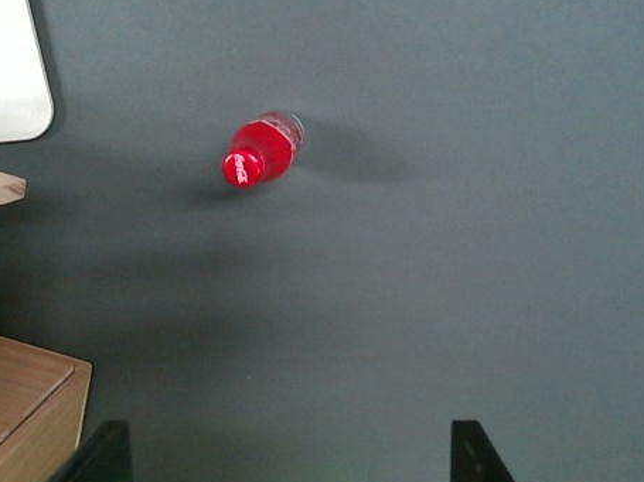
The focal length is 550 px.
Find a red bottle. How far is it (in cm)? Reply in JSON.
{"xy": [263, 144], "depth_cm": 41.1}
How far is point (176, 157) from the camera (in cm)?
57.6
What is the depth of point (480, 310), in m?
0.61
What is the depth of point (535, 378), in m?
0.63
